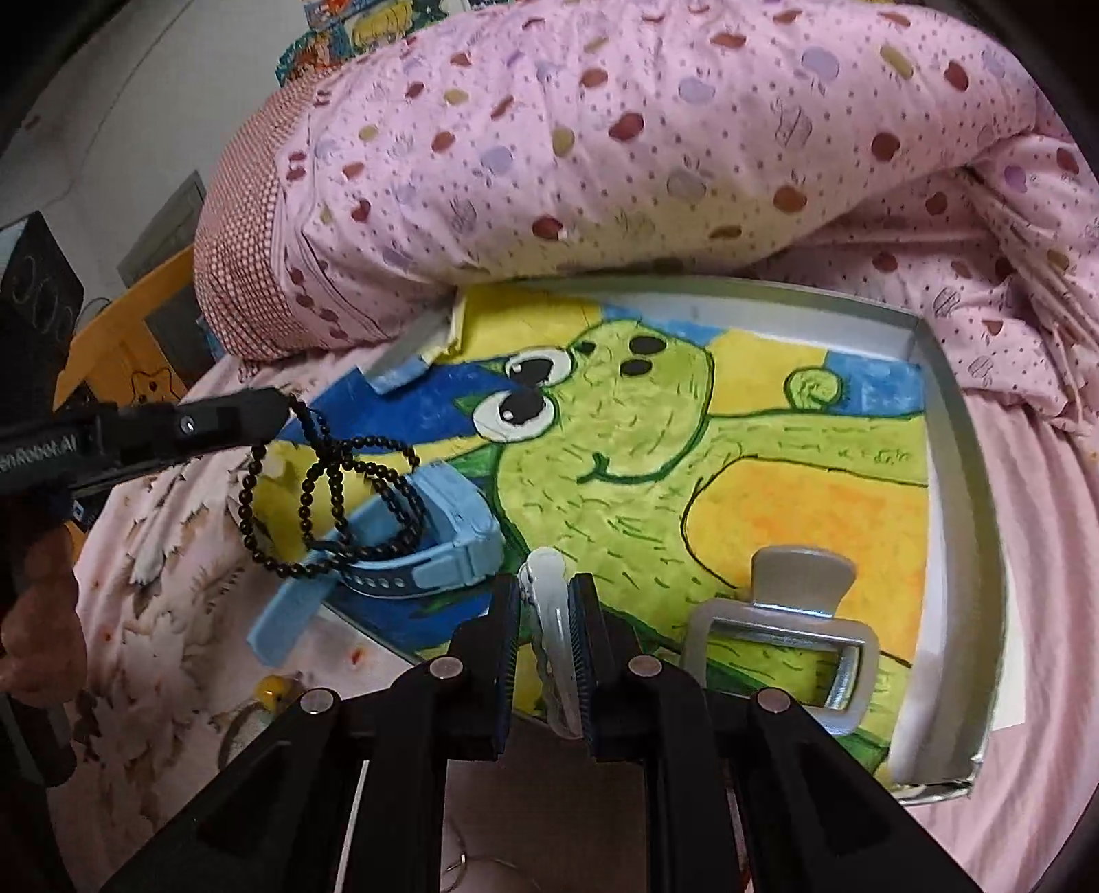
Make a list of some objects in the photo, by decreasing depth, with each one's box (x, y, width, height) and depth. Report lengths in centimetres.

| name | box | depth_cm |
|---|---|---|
| green dinosaur painting | [426, 319, 501, 451] | 19.6 |
| light blue wristwatch | [247, 462, 257, 204] | 15.0 |
| silver claw clip | [517, 547, 65, 192] | 12.3 |
| silver claw clip | [681, 546, 199, 190] | 10.4 |

